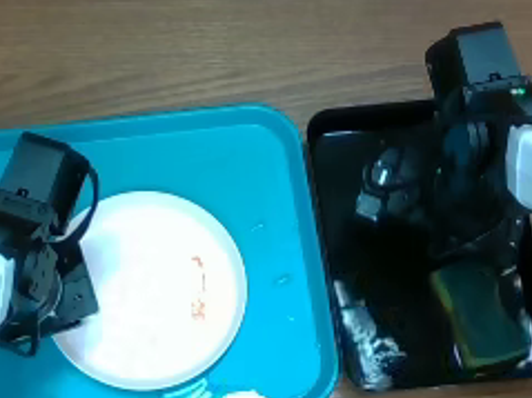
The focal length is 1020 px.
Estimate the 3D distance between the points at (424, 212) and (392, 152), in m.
0.064
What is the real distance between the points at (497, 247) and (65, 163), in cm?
35.7
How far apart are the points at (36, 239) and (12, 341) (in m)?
0.180
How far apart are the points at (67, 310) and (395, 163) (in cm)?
30.0
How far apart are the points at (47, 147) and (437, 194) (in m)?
0.309
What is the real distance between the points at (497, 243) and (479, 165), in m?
0.159
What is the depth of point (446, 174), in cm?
78.2
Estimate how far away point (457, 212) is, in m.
0.784
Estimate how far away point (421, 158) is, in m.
0.836
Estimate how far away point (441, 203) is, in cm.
79.3
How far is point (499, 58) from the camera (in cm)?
72.9
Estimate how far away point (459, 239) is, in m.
0.819
